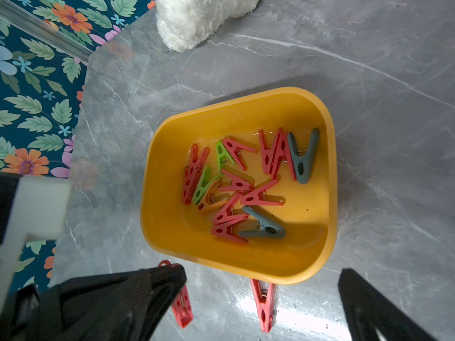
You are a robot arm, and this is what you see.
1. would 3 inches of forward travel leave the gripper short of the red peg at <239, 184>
Yes
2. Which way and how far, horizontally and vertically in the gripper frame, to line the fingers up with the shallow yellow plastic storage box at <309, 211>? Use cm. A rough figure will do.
Right: 8 centimetres and down: 5 centimetres
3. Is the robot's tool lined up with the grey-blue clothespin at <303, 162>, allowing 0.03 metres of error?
No
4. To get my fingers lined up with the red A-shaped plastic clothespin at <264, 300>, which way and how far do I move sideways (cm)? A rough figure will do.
Right: 3 centimetres
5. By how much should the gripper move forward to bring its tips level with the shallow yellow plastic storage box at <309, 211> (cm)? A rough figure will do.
~11 centimetres
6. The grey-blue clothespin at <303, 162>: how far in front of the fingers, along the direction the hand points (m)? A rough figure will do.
~0.13 metres
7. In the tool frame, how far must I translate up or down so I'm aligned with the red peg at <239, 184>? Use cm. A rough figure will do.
Down: 4 centimetres
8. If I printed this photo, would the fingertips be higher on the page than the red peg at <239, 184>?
No
